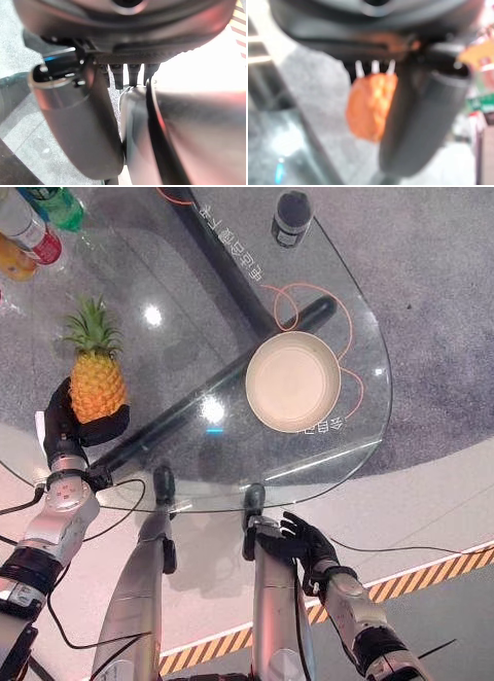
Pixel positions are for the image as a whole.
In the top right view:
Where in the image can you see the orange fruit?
(369, 106)

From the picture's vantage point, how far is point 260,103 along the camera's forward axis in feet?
0.373

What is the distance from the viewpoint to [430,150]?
6.2cm

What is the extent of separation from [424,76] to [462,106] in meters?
0.022

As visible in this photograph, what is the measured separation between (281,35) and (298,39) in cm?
12.7

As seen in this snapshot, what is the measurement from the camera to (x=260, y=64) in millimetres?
120

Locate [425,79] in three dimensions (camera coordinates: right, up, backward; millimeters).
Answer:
(21, 7, -48)

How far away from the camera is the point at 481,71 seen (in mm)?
267

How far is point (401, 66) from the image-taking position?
2.44 inches

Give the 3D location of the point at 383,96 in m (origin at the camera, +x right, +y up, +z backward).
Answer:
(0.007, 0.001, -0.118)

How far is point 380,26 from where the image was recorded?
43 mm

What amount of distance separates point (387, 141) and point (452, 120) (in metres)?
0.037

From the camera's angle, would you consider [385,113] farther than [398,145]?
Yes

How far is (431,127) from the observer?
55mm

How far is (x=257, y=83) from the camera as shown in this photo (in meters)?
0.116

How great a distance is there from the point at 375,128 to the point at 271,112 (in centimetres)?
10.6

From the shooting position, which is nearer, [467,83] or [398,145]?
[467,83]

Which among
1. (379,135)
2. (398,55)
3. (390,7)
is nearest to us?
(390,7)
